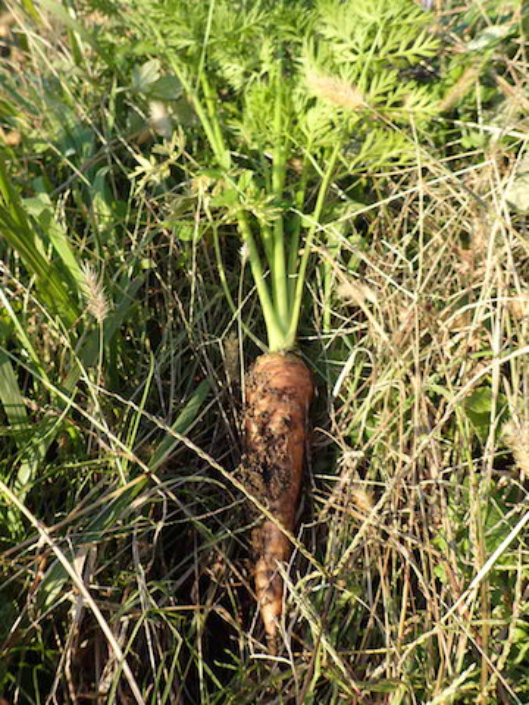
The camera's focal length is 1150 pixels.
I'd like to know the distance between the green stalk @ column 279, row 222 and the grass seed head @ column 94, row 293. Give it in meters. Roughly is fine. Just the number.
0.14
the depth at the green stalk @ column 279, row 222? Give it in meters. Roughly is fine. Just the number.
0.70
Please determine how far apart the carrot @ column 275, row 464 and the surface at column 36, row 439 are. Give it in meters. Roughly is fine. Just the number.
0.14
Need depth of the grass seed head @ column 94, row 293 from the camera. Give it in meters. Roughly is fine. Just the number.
0.61
